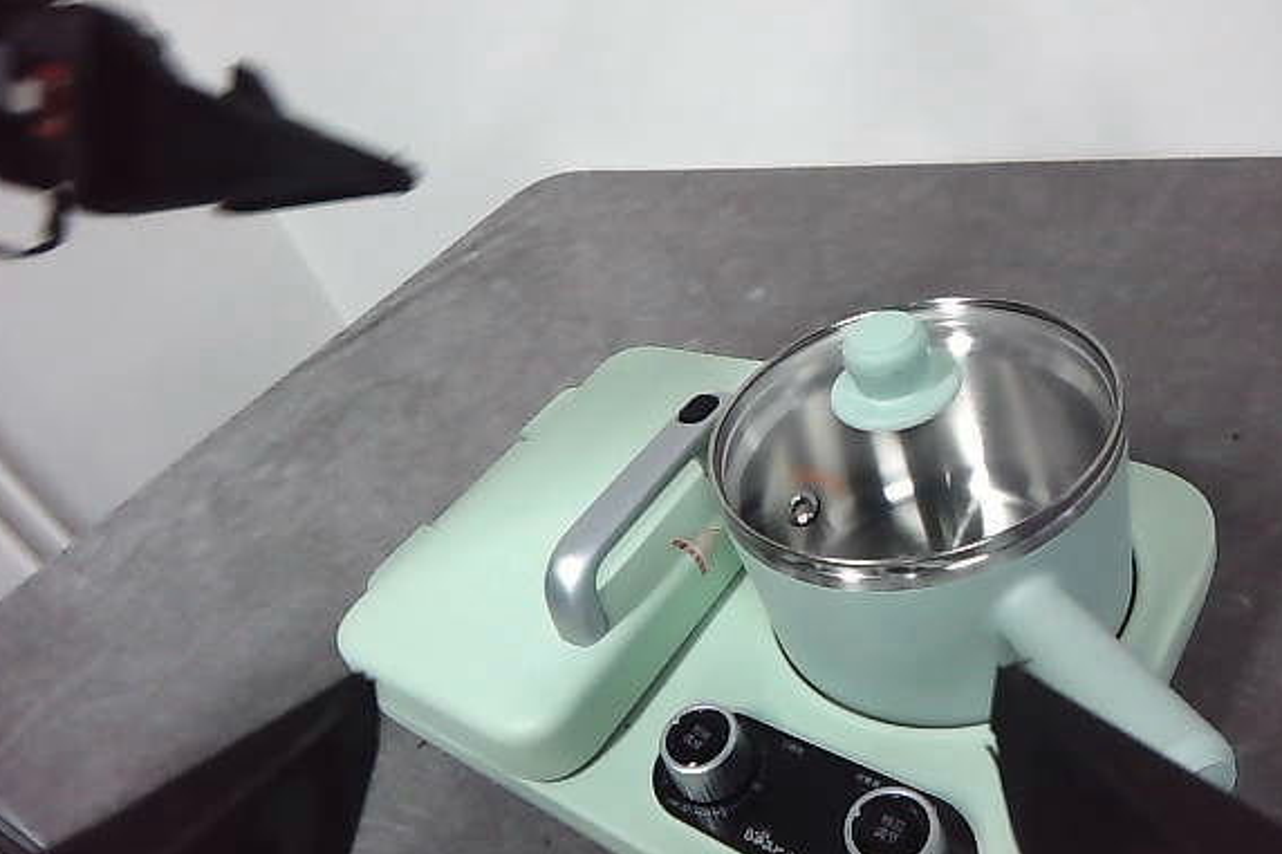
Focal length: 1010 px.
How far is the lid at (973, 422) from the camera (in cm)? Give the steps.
True size ≈ 15.1 cm
Edges: (726, 505), (1118, 375)
Size in pixels = sqrt((1118 - 726)^2 + (505 - 375)^2) = 413 px
Depth = focal length * true size / size in pixels = 1010 * 15.1 / 413 = 36.9 cm
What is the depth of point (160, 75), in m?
0.316
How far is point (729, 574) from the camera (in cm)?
47.7
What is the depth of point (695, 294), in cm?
82.0
